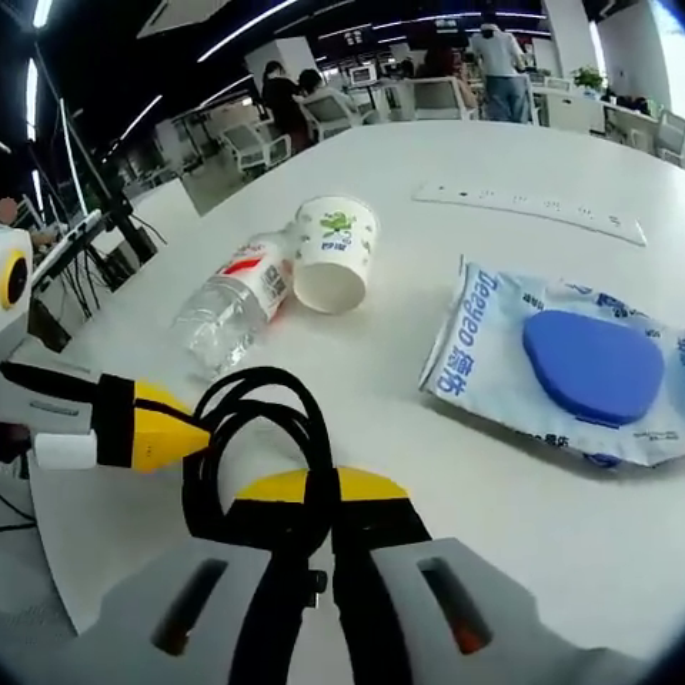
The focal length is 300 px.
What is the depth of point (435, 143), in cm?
49.1
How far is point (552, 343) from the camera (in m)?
0.136
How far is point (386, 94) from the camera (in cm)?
268.8
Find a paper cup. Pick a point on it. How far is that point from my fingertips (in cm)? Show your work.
Where the fingertips would meet: at (340, 455), depth ≈ 12.8 cm
Paper cup: at (336, 227), depth ≈ 21.1 cm
Forward = object depth - fingertip depth = 21.1 - 12.8 = 8.3 cm
Right of the fingertips ≈ 0.4 cm
Down from the fingertips ≈ -13.2 cm
Straight-line distance = √(forward² + right² + down²) = √(8.3² + 0.4² + (-13.2)²) = 15.6 cm
